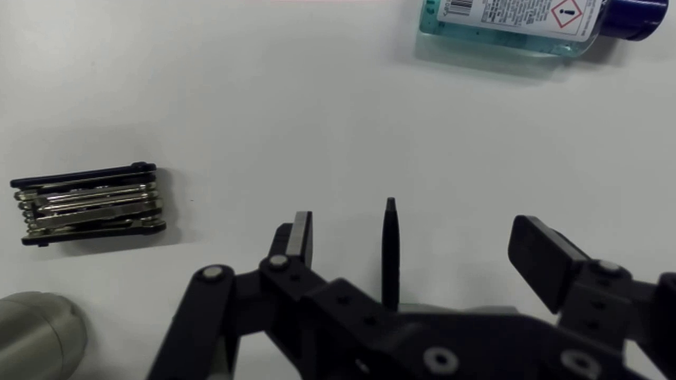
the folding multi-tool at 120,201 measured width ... 4 cm
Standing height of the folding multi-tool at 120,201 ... 4 cm
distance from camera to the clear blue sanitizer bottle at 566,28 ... 18 cm
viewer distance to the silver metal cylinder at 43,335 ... 22 cm
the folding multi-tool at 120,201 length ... 8 cm
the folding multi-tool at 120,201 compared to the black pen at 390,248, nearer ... the black pen
